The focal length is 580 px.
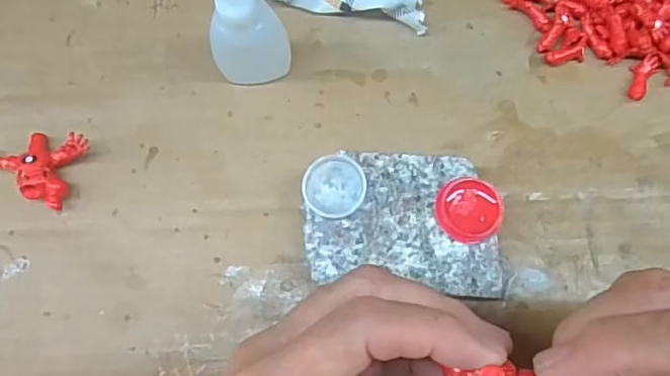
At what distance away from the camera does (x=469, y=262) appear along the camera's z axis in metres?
0.24

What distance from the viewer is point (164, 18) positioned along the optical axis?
295mm

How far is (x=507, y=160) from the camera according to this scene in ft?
0.90

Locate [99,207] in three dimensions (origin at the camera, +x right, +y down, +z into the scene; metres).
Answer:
(-0.110, 0.009, 0.274)

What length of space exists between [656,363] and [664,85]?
0.18m

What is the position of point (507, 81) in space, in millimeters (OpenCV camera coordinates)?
(84, -52, 283)

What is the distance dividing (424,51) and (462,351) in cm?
16.8

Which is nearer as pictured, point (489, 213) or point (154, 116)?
point (489, 213)

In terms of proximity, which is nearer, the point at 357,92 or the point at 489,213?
the point at 489,213

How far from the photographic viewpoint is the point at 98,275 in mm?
266

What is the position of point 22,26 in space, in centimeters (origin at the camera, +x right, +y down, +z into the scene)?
(-16.0, -8.3, 29.9)

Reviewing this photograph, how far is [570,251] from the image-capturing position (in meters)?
0.26

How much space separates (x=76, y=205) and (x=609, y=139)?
25.3 centimetres

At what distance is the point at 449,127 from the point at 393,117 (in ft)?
0.09

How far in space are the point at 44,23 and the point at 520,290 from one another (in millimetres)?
268

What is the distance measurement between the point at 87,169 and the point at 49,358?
0.286ft

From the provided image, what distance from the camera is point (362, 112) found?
0.923ft

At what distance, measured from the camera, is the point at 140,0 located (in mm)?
299

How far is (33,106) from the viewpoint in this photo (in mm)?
286

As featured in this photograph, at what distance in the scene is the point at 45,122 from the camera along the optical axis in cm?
28.3
